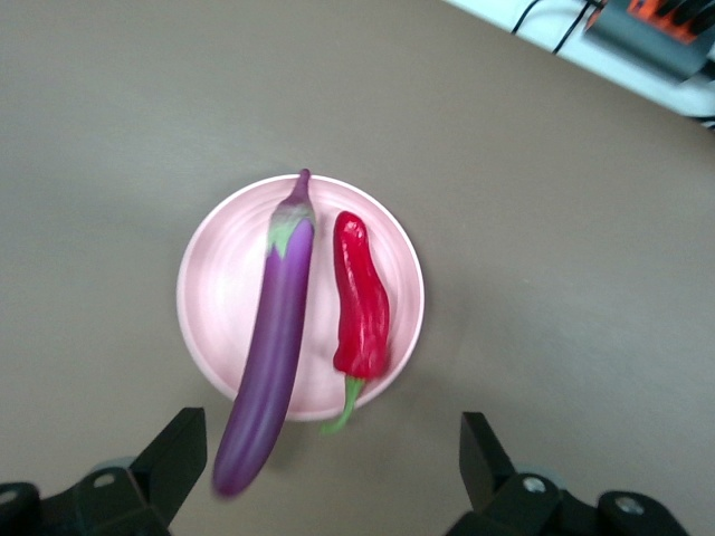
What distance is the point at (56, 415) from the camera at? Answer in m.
0.381
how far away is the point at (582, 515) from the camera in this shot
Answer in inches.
3.9
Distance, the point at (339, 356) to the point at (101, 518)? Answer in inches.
10.4
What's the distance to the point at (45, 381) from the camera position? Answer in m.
0.379
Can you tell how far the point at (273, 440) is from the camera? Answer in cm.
31.6
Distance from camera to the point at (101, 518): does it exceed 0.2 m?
no
